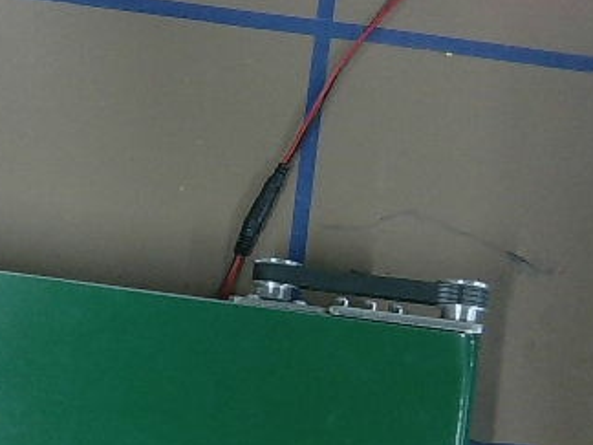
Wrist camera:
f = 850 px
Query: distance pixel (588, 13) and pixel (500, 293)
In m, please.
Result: approx. 0.178 metres
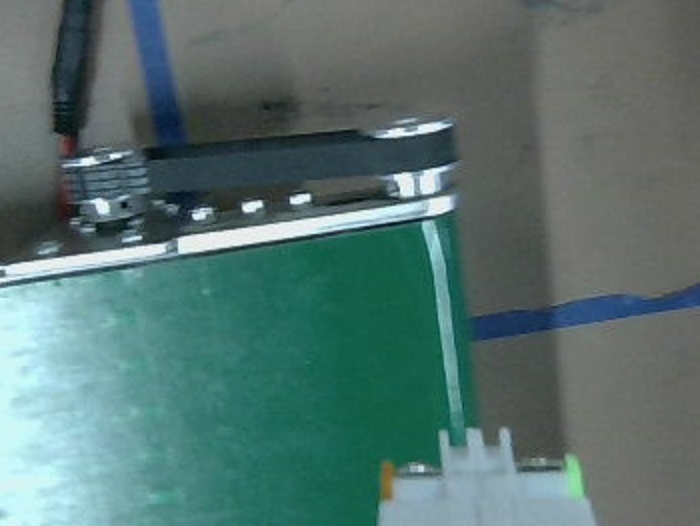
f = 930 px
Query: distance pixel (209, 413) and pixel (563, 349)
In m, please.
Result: approx. 0.136 metres
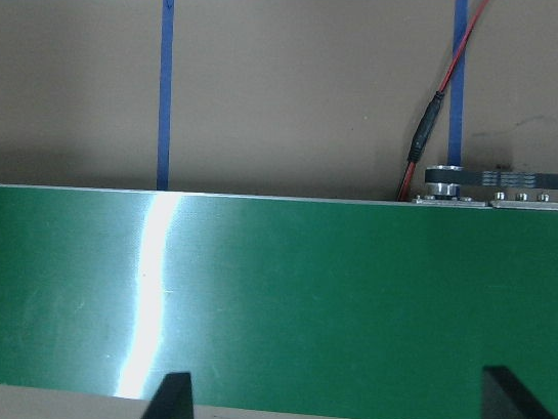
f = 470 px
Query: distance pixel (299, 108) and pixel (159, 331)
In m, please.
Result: approx. 0.205 metres
